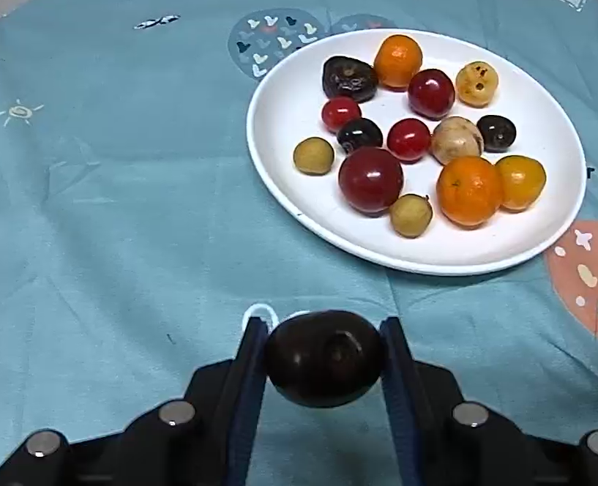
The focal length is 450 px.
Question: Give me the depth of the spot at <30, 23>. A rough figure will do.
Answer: About 47 cm from the camera.

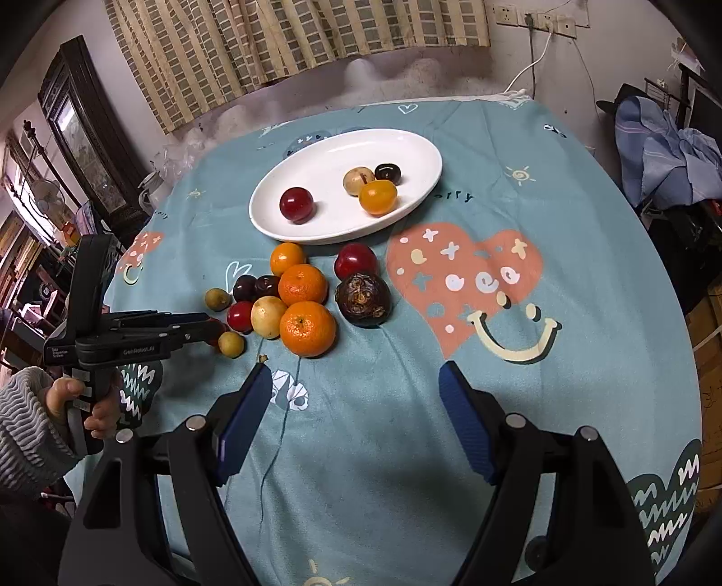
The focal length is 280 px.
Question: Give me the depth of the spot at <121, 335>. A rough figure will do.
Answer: About 15 cm from the camera.

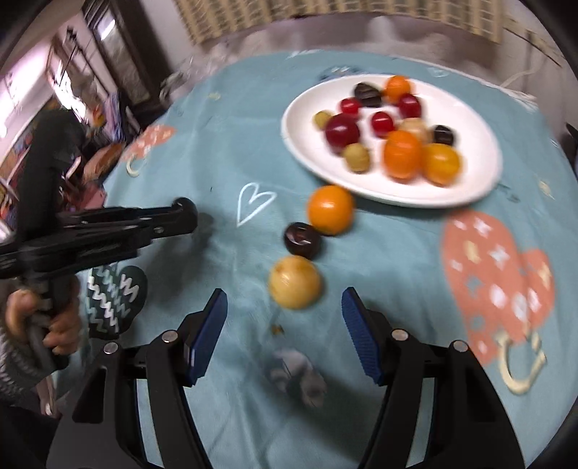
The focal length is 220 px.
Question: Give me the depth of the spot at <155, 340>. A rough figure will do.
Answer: About 7 cm from the camera.

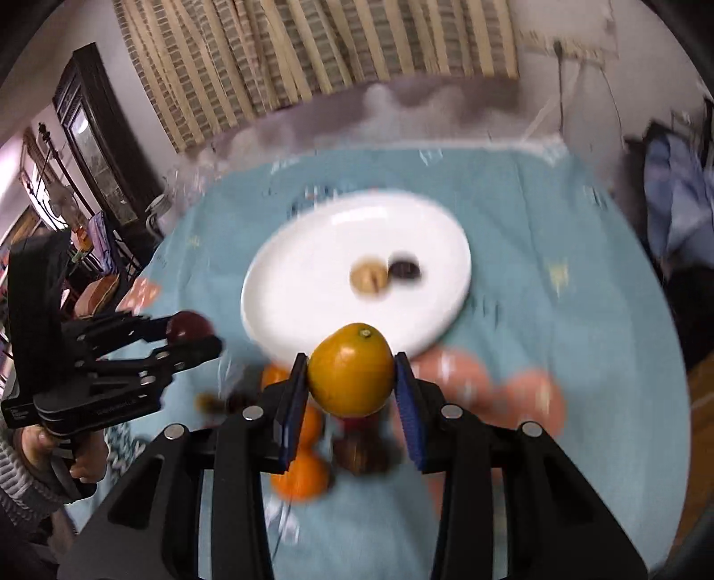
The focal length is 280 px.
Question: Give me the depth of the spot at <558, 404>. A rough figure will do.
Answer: About 16 cm from the camera.

